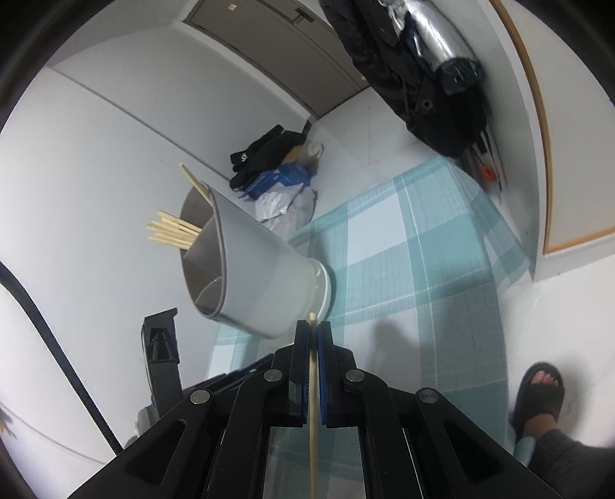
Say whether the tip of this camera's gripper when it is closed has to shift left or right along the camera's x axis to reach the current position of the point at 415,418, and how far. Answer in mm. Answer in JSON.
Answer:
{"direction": "right", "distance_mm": 30}

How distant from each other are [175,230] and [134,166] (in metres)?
1.16

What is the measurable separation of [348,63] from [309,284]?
243.1cm

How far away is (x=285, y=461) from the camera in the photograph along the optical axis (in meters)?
0.18

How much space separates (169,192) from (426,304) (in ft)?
4.33

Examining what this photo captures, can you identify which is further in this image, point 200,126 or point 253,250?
point 200,126

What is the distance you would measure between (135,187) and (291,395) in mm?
1323

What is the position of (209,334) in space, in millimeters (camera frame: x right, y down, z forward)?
(-531, 347, 1087)

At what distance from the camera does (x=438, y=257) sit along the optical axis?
18.2cm

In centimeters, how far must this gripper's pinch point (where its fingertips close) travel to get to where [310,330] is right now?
1.8

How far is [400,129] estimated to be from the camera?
108.2 centimetres

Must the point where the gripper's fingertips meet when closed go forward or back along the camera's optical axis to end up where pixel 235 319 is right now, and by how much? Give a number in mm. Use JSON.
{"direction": "forward", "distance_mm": 74}

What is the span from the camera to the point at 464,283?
0.15 metres

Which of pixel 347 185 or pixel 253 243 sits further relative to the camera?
pixel 347 185

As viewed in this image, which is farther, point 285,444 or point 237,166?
point 237,166

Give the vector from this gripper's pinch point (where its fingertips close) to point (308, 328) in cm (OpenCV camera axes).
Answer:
(-0.4, -0.6, -1.7)

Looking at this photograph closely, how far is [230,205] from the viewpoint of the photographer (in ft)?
0.66

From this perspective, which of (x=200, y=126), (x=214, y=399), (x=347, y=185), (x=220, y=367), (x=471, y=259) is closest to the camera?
(x=214, y=399)

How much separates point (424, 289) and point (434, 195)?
10.3 centimetres

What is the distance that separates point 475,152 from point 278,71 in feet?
7.14

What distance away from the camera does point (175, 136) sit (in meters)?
1.13

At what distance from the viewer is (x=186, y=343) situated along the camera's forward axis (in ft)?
3.23

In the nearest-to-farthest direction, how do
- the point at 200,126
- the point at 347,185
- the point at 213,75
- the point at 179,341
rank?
the point at 179,341 < the point at 347,185 < the point at 200,126 < the point at 213,75

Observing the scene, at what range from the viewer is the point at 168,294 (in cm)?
97.8

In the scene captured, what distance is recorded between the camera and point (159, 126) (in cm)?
104.6

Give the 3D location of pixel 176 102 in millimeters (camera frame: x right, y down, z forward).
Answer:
(-962, -1144, 1151)

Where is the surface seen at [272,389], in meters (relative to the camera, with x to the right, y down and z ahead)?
(-0.013, 0.040, 0.069)
